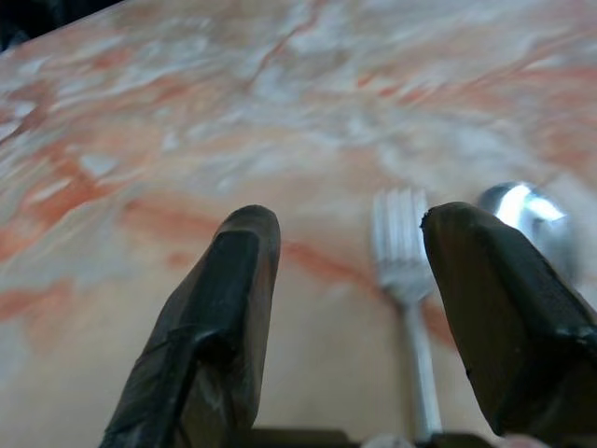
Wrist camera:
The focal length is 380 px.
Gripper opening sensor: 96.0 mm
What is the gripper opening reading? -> The gripper opening reads 96.0 mm.
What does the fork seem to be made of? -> Shiny metal
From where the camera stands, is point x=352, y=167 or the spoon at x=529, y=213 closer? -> spoon at x=529, y=213
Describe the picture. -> A dark two-fingered gripper is held over a fork and a spoon lying on an orange and cream marble-patterned surface.
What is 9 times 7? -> 63
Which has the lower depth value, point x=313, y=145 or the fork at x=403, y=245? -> fork at x=403, y=245
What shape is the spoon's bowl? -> The spoon's bowl is rounded, like an oval.
